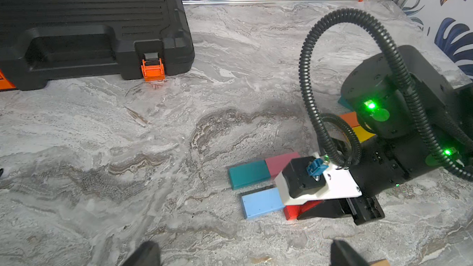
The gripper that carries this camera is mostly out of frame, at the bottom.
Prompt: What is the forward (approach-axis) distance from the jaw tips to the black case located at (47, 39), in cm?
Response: 31.9 centimeters or so.

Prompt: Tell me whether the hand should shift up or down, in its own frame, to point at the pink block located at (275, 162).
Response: For pointing at the pink block located at (275, 162), the required vertical shift in gripper coordinates is down.

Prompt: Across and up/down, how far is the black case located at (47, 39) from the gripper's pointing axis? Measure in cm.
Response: Shift 30.8 centimeters to the left and 2.9 centimeters up.

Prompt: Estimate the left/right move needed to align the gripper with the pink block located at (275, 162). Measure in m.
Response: Estimate: 0.048 meters to the right.

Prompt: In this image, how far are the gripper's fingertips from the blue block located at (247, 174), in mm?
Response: 264 millimeters in a straight line.

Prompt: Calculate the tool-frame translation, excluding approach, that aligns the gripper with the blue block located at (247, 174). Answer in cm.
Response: The sideways and vertical offset from the gripper's axis to the blue block located at (247, 174) is 0.3 centimeters to the right and 14.0 centimeters down.

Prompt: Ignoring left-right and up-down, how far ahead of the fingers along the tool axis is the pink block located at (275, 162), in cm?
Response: About 24.6 centimeters, forward only.

